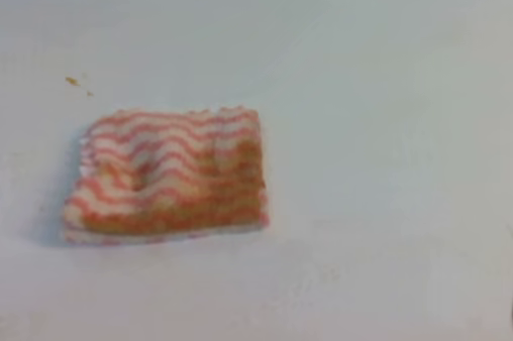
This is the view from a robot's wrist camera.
distance from camera to the rag - 35 centimetres
the rag width across - 10 centimetres
